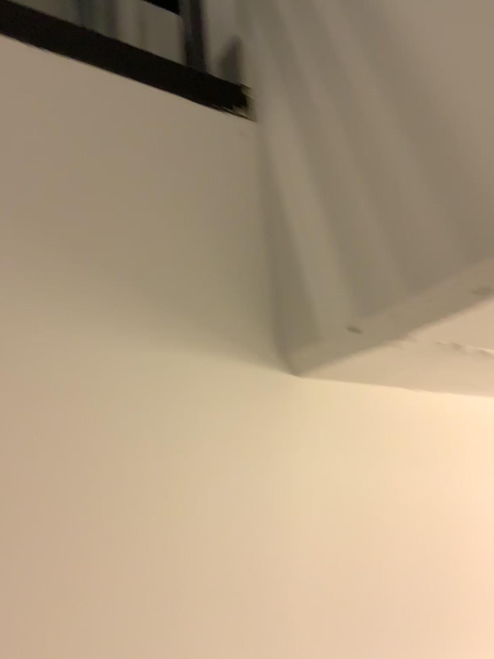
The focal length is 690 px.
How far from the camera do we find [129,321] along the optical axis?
71 cm

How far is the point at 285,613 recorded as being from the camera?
2.30 feet

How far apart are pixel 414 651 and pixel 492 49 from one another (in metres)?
0.64

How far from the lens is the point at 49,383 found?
64 centimetres

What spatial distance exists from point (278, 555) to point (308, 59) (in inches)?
22.4

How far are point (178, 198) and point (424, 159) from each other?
29 centimetres

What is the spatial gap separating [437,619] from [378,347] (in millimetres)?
353

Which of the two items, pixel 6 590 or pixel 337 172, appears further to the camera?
pixel 337 172

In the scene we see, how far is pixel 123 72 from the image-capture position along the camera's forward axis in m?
0.86

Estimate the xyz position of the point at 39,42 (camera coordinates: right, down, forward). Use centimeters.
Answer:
(-24, -34, 82)

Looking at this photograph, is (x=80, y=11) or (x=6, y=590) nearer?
(x=6, y=590)

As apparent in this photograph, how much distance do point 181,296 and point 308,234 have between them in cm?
16

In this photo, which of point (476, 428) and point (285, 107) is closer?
point (285, 107)

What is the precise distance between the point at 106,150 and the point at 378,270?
12.9 inches

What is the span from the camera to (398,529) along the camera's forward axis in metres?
0.83

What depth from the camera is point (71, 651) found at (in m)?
0.56

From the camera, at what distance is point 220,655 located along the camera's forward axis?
0.64m

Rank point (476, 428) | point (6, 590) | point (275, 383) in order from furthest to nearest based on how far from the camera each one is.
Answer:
point (476, 428), point (275, 383), point (6, 590)

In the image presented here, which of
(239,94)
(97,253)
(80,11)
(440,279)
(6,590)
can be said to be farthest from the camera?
(80,11)

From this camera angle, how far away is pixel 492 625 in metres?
0.87

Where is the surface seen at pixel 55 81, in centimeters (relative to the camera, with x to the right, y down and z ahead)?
(-21, -27, 75)

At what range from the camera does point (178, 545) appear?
0.66 m

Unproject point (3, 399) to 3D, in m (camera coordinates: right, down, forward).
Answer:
(-0.21, 0.06, 0.61)
